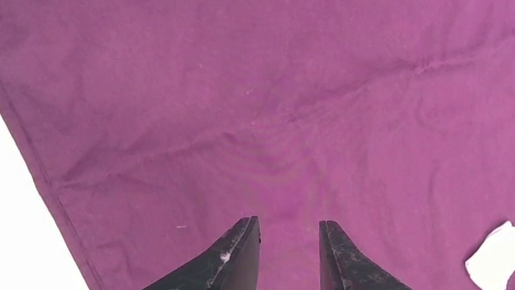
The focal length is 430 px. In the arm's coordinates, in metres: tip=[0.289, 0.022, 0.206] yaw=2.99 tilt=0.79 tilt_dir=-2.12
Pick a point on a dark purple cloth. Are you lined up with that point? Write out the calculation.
Dark purple cloth: pixel (195, 68)
Going straight down, the gripper lands at: (203, 160)
Offset right in the image ~ -0.004 m
Offset up in the image ~ 0.066 m
Image right, in the arm's axes = (cos(yaw), sin(yaw)) = (cos(2.99), sin(2.99)) = (-0.989, 0.151)
Image up, in the arm's axes = (-sin(yaw), cos(yaw)) = (-0.151, -0.989)
Move = offset right * image right + offset up * image up = -0.004 * (-0.989, 0.151) + 0.066 * (-0.151, -0.989) = (-0.006, -0.066) m
Target = tip + move = (0.289, 0.022) + (-0.006, -0.066) = (0.283, -0.044) m
Distance to move = sqrt((-0.006)**2 + (-0.066)**2) = 0.066 m
Lined up (within 0.02 m)? 0.066 >= 0.02, so no
